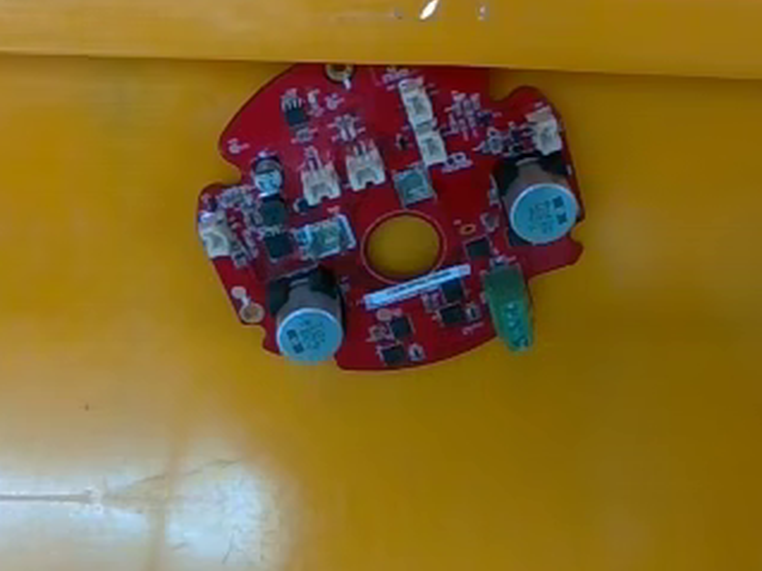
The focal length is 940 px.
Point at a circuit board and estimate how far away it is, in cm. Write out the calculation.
Location: (314, 168)
Edges: (199, 217), (579, 217)
Apparent span = 579 - 199 = 380 px
Physical span: about 8.9 cm
Depth = focal length * physical span / apparent span = 940 * 8.9 / 380 = 22.0 cm
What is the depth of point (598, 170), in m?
0.240
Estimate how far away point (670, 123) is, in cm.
23.7
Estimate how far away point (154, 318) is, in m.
0.244
